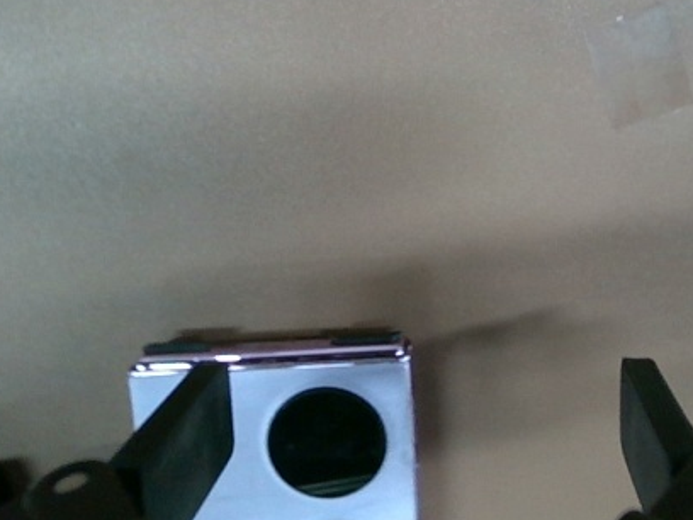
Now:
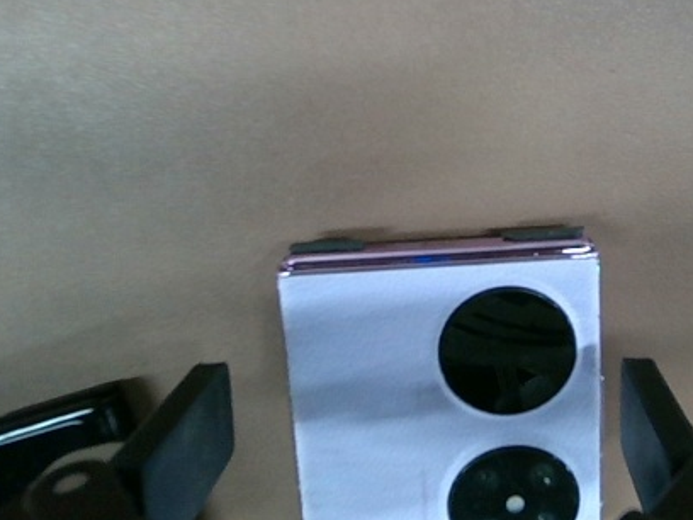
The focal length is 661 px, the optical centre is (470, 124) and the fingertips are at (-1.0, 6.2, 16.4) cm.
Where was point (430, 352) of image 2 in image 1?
[260, 444]
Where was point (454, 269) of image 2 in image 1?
[281, 370]
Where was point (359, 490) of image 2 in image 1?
out of view
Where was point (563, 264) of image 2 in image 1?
[375, 367]
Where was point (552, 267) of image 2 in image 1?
[366, 370]
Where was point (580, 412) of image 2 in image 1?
[393, 496]
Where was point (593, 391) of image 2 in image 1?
[405, 478]
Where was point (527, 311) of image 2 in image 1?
[341, 411]
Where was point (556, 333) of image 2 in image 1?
[367, 429]
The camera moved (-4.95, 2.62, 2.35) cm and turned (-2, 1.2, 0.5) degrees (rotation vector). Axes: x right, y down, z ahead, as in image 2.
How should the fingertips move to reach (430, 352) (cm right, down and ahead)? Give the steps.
Match in image 1: (260, 444)
Lens distortion: small
Without the rotation = (260, 444) rotated by (2, -1.2, -0.5) degrees = (251, 420)
Shift in x = 251 - 430 = -179 px
Pixels from centre = 251 - 470 = -219 px
Depth = (focal length * move right - pixels from centre * move ahead) / shift = (661 * (-4.95) - (-219) * 2.35) / (-179) = (-3271.95 - (-514.65)) / (-179) = -2757.3 / (-179) = 15.4 cm
Right of the camera = (x - centre x) * depth / focal length = (430 - 470) * 15.4 / 661 = -0.9 cm
Down from the camera = (y - centre y) * depth / focal length = (352 - 124) * 15.4 / 661 = 5.3 cm
Offset = (right, down, depth) - fingertips = (-0.9, 5.3, 15.4) - (-1.0, 6.2, 16.4) = (0.1, -0.9, -1.0) cm
Would closing now pinch that exact spot? yes
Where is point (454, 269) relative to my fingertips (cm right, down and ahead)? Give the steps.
Match in image 1: (281, 370)
Lens distortion: small
Without the rotation = (281, 370) rotated by (2, -1.2, -0.5) degrees = (270, 347)
Shift in x = 270 - 454 = -184 px
Pixels from centre = 270 - 470 = -200 px
Depth = (focal length * move right - pixels from centre * move ahead) / shift = (661 * (-4.95) - (-200) * 2.35) / (-184) = (-3271.95 - (-470)) / (-184) = -2801.95 / (-184) = 15.2 cm
Right of the camera = (x - centre x) * depth / focal length = (454 - 470) * 15.2 / 661 = -0.4 cm
Down from the camera = (y - centre y) * depth / focal length = (269 - 124) * 15.2 / 661 = 3.3 cm
Offset = (right, down, depth) - fingertips = (-0.4, 3.3, 15.2) - (-1.0, 6.2, 16.4) = (0.6, -2.9, -1.2) cm
Would closing now pinch that exact spot? no
